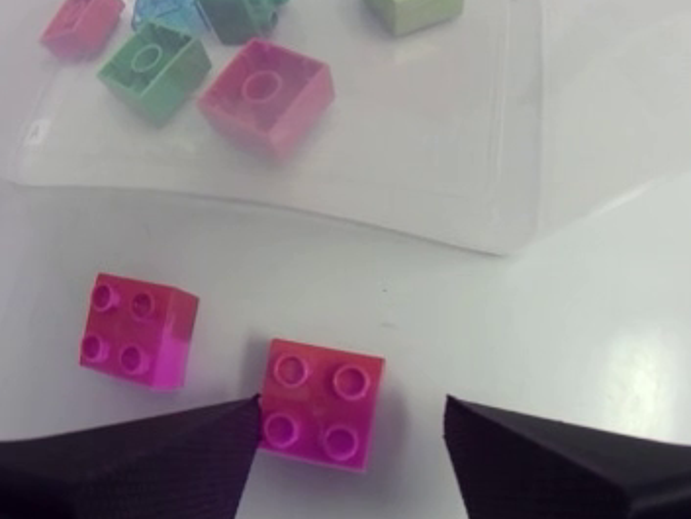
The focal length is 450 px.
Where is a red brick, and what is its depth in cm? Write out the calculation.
Position in the image: (322, 404)
Endpoints: (307, 461), (328, 347)
Size in the image = √((328 − 307)² + (461 − 347)²) = 116 px
True size ≈ 3.2 cm
Distance = focal length × true size / size in the image = 450 × 3.2 / 116 = 12.4 cm
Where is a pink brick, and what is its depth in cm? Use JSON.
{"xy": [138, 330], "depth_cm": 12.3}
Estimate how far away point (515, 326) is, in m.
0.134
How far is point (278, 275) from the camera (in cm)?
14.3
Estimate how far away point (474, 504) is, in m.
0.094
